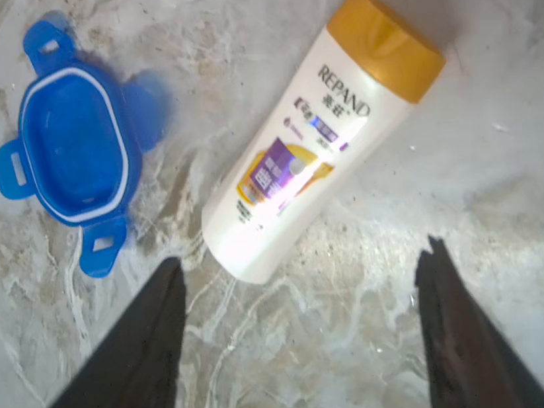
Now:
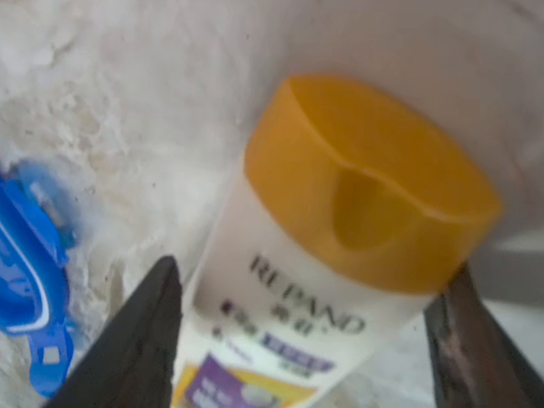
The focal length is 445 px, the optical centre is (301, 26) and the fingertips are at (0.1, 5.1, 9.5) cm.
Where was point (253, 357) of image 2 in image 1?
[304, 134]
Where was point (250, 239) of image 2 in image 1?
[321, 59]
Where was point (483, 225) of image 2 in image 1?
[439, 71]
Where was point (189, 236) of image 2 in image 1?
[255, 121]
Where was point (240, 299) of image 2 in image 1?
[306, 95]
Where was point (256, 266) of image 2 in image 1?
[322, 72]
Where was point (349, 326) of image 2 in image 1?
[362, 111]
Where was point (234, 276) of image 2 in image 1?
[306, 82]
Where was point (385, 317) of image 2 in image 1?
[381, 108]
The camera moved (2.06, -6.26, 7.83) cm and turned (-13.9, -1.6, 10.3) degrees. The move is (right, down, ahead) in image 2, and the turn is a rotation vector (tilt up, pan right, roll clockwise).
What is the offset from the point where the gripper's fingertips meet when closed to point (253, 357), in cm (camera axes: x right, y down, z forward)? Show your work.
In image 1: (304, 134)
Lens distortion: small
With the camera's turn undone = (304, 134) rotated by (13.9, 1.6, -10.3) degrees = (325, 21)
Disparity in y = 21 - 357 = -336 px
Pixels from centre = 21 - 26 = -5 px
Depth = (focal length * move down - pixels from centre * move ahead) / disparity = (445 * (-6.26) - (-5) * 7.83) / (-336) = (-2785.7 - (-39.15)) / (-336) = -2746.55 / (-336) = 8.2 cm
Right of the camera ≈ -0.9 cm
Down from the camera ≈ 5.7 cm
From the fingertips = (right, down, depth) - fingertips = (-0.9, 5.7, 8.2) - (0.1, 5.1, 9.5) = (-1.0, 0.6, -1.3) cm
Is that point where the fingertips would close? yes
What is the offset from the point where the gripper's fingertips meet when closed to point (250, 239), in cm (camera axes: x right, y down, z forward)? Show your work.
In image 1: (321, 59)
Lens distortion: small
With the camera's turn undone = (321, 59) rotated by (13.9, 1.6, -10.3) degrees = (330, -55)
Disparity in y = -55 - 239 = -294 px
Pixels from centre = -55 - 26 = -81 px
Depth = (focal length * move down - pixels from centre * move ahead) / disparity = (445 * (-6.26) - (-81) * 7.83) / (-294) = (-2785.7 - (-634.23)) / (-294) = -2151.47 / (-294) = 7.3 cm
Right of the camera ≈ -0.8 cm
Down from the camera ≈ 3.3 cm
From the fingertips = (right, down, depth) - fingertips = (-0.8, 3.3, 7.3) - (0.1, 5.1, 9.5) = (-0.9, -1.8, -2.2) cm
Is that point where the fingertips would close? no
